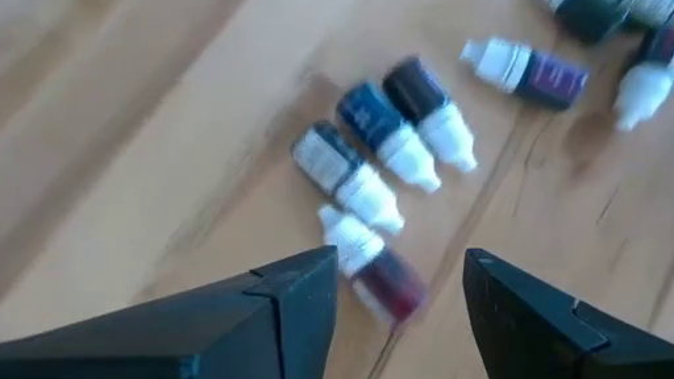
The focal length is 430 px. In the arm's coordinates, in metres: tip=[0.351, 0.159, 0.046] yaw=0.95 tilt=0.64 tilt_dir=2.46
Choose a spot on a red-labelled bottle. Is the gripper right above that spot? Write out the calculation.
Red-labelled bottle: at (391, 290)
Going straight down, the gripper lands at: (392, 276)
Error right in the picture ≈ -0.001 m
Error up in the picture ≈ -0.004 m
Picture right, in the arm's axes = (cos(yaw), sin(yaw)) = (cos(0.95), sin(0.95)) = (0.582, 0.813)
Picture up, in the arm's axes = (-sin(yaw), cos(yaw)) = (-0.813, 0.582)
Move = error right × picture right + error up × picture up = -0.001 × (0.582, 0.813) + (-0.004) × (-0.813, 0.582) = (0.003, -0.003) m
New position = tip + move = (0.351, 0.159) + (0.003, -0.003) = (0.354, 0.156) m
Distance to move = √(0.003² + (-0.003)²) = 0.004 m
Lined up (within 0.02 m)? 0.004 < 0.02, so yes
